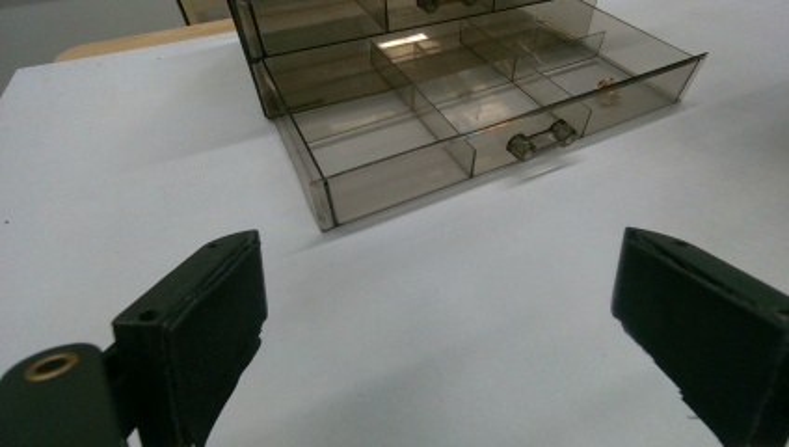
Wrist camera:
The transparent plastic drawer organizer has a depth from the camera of 25.5 centimetres.
